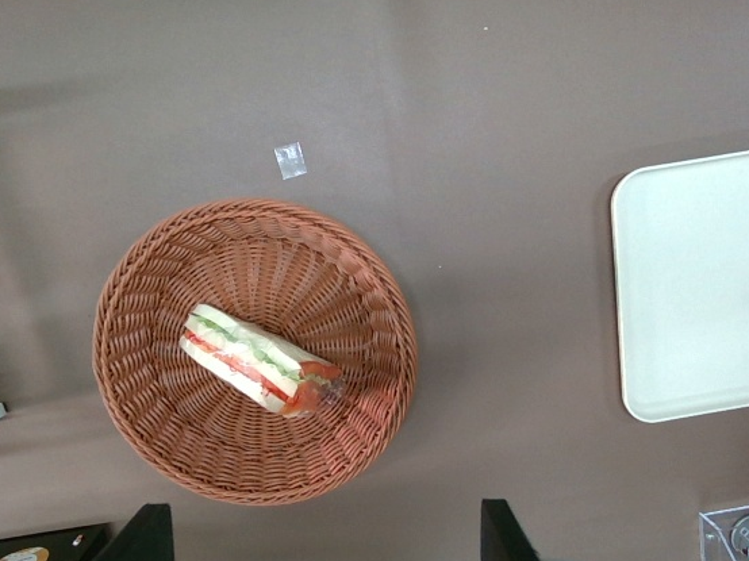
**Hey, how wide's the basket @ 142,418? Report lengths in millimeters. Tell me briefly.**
294 mm, roughly.

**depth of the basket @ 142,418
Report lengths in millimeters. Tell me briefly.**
Maybe 502 mm.

